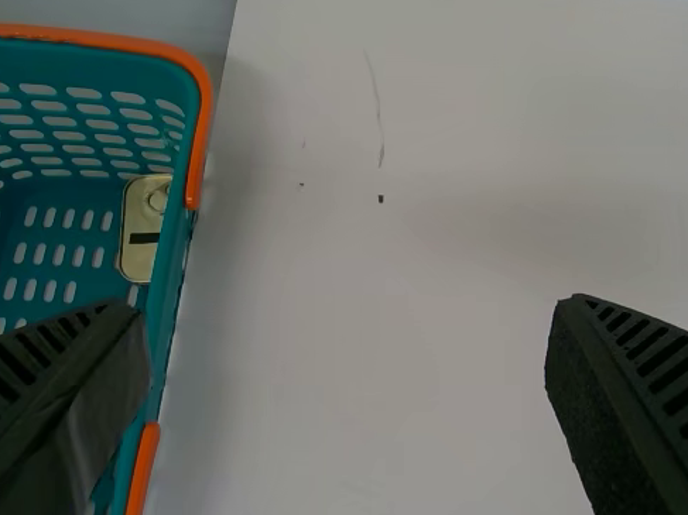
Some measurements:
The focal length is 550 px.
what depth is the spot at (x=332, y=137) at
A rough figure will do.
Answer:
418 millimetres
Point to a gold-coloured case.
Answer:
(x=141, y=247)
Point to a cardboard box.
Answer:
I don't see any cardboard box in this image.
